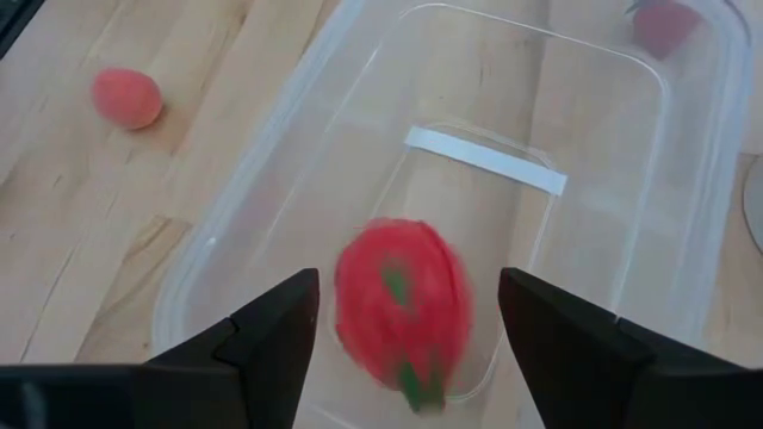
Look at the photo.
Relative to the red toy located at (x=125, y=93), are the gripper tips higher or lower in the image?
lower
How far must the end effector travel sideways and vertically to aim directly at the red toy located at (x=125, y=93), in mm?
left 146 millimetres, up 46 millimetres
